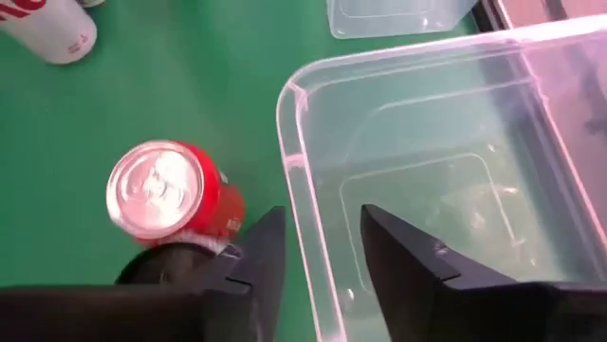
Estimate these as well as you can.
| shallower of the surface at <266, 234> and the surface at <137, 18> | The surface at <266, 234> |
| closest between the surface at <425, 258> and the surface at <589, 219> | The surface at <425, 258> |
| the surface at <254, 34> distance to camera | 33.7 centimetres |
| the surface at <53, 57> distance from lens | 30.6 centimetres |
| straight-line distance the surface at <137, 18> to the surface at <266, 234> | 36.1 centimetres |
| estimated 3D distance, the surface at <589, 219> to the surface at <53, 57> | 54.0 centimetres |
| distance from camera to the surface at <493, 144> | 31.6 centimetres |
